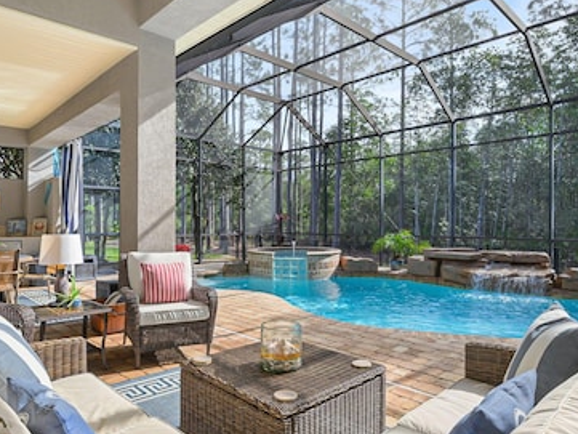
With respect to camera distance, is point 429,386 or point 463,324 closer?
point 429,386

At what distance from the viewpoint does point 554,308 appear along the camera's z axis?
6.45ft

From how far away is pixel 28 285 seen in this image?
7410 millimetres

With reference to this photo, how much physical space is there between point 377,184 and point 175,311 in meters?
8.20

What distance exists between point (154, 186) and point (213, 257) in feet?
23.4

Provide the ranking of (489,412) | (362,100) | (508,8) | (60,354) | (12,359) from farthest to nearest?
(362,100)
(508,8)
(60,354)
(12,359)
(489,412)

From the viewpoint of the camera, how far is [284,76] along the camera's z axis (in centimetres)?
969

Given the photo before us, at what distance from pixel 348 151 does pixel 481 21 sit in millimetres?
4454

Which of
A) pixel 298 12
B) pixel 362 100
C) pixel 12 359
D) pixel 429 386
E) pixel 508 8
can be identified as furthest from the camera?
pixel 362 100

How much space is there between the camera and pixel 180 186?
11.0m

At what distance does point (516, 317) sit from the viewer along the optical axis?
619cm

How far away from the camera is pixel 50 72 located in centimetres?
524

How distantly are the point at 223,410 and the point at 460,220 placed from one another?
9.08 m

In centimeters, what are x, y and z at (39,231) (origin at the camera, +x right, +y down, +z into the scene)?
(-513, 30, 885)

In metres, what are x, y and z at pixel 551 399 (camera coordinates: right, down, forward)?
(0.60, 0.42, 1.04)

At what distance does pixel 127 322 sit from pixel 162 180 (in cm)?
163

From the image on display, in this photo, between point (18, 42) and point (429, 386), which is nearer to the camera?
point (429, 386)

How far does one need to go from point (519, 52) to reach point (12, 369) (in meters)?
9.85

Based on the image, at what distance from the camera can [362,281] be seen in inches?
374

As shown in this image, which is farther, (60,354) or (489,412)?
(60,354)

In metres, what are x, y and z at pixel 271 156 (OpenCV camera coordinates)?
(-0.52, -1.70, 12.36)

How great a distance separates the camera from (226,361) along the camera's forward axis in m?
2.16

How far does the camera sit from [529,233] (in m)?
9.14
